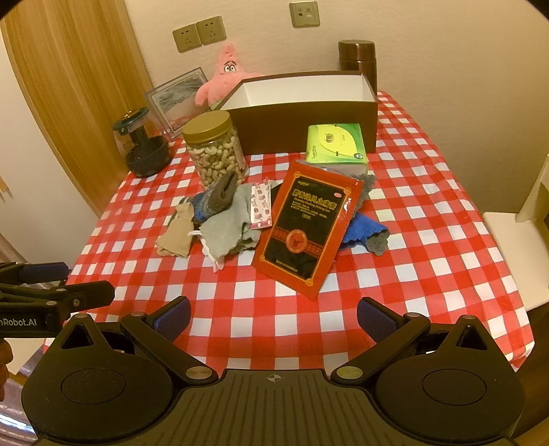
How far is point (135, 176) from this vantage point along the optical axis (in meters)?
0.608

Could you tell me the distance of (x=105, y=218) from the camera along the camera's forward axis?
20.57 inches

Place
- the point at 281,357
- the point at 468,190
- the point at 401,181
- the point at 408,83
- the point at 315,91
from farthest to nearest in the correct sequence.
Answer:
the point at 468,190 > the point at 408,83 > the point at 315,91 > the point at 401,181 > the point at 281,357

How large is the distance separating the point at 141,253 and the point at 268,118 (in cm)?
35.8

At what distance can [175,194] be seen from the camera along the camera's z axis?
0.522 meters

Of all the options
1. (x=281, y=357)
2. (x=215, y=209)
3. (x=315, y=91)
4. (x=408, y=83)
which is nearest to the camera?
(x=281, y=357)

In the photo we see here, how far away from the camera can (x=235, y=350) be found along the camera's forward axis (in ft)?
0.931

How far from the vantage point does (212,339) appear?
0.298 meters

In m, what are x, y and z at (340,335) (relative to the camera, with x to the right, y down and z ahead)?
(0.077, 0.115, 0.275)

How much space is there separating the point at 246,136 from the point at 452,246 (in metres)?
0.451

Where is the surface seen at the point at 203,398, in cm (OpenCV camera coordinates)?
(-1.7, 3.9, 5.1)

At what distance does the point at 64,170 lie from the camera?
42.4 cm

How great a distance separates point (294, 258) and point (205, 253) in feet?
0.487

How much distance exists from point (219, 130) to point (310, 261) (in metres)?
0.267

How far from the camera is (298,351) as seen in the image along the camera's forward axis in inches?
10.69

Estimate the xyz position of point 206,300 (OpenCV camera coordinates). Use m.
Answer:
(-0.093, 0.088, 0.338)

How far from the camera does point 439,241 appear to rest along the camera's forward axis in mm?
329

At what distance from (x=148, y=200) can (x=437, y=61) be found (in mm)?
1016

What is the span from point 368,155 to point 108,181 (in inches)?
25.15

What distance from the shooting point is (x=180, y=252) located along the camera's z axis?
39.3cm

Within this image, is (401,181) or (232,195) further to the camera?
(401,181)

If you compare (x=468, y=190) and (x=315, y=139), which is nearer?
(x=315, y=139)

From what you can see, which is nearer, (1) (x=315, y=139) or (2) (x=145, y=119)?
(1) (x=315, y=139)
